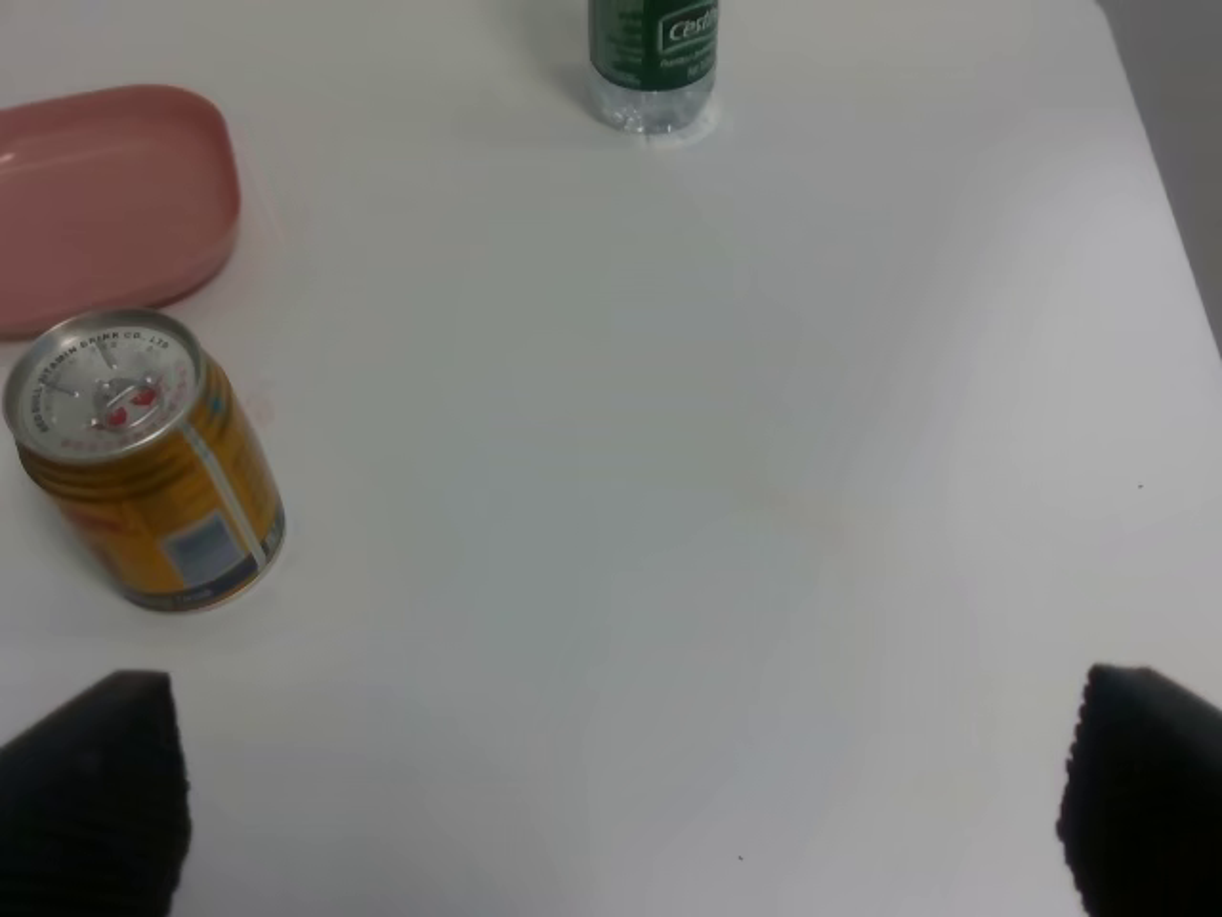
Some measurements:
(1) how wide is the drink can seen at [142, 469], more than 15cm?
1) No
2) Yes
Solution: 1) No
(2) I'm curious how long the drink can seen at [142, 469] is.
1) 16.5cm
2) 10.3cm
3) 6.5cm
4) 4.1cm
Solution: 2) 10.3cm
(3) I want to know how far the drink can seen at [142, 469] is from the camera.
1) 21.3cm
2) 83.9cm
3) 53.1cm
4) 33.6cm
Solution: 4) 33.6cm
